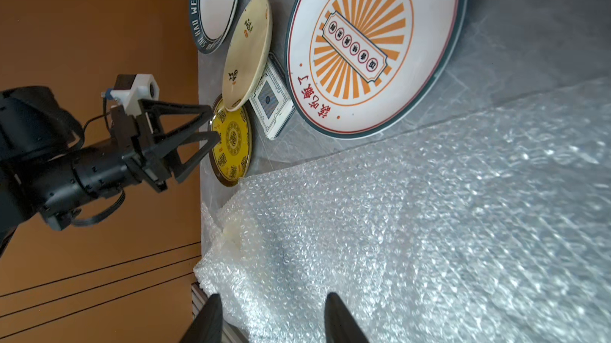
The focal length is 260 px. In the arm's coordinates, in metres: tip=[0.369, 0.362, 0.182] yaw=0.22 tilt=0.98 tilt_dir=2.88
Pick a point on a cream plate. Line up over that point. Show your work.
Cream plate: pixel (244, 59)
Where the gripper would land: (451, 223)
Error right in the picture ≈ -0.268 m
Error up in the picture ≈ 0.174 m
Picture right, in the arm's axes = (cos(yaw), sin(yaw)) = (cos(0.22), sin(0.22)) = (0.976, 0.218)
Picture up, in the arm's axes = (-sin(yaw), cos(yaw)) = (-0.218, 0.976)
Move = error right × picture right + error up × picture up = -0.268 × (0.976, 0.218) + 0.174 × (-0.218, 0.976) = (-0.300, 0.111) m
New position = tip + move = (0.369, 0.362) + (-0.300, 0.111) = (0.069, 0.473) m
Distance to move = √((-0.300)² + 0.111²) = 0.320 m
Already lined up (within 0.02 m)? 0.320 ≥ 0.02, so no
